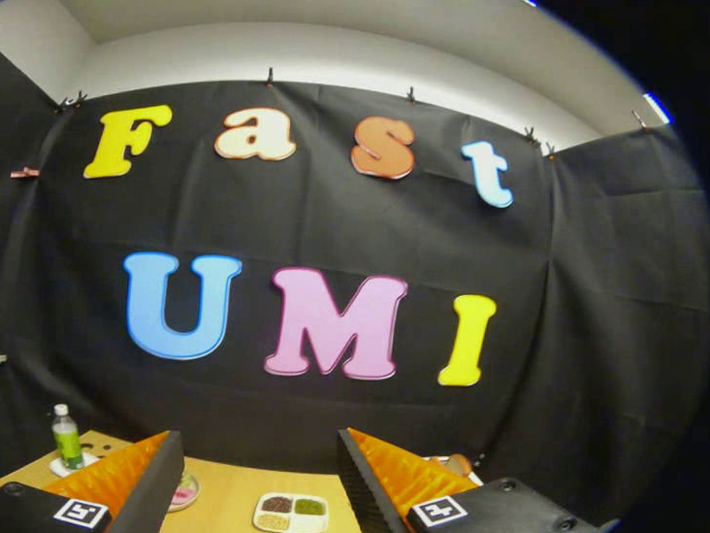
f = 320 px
**Question:** What's the depth to the spot at (460, 468)? Use a full sentence.
**Answer:** Measured from the camera, the spot at (460, 468) is 0.463 meters away.

**Question:** Estimate the camera's range to the spot at (292, 345). Use a full sentence.
**Answer:** The depth of the spot at (292, 345) is 0.777 meters.

**Question:** Along the viewing direction, how far away is the spot at (69, 135)? Use a full sentence.
**Answer:** As far as I can tell, the spot at (69, 135) is 0.743 meters from the camera.

**Question:** If you measured straight from the spot at (49, 130) to the spot at (69, 135) with a ruler, what would you get? Use a full sentence.
**Answer:** The distance of the spot at (49, 130) from the spot at (69, 135) is about 0.162 meters.

**Question:** How far is the spot at (467, 409) from where the picture was taken? Use a full sentence.
**Answer:** As far as I can tell, the spot at (467, 409) is 0.875 meters from the camera.

**Question:** Estimate the distance from the camera to the spot at (339, 86). Use a full sentence.
**Answer:** The scene depth at the spot at (339, 86) is 0.953 meters.

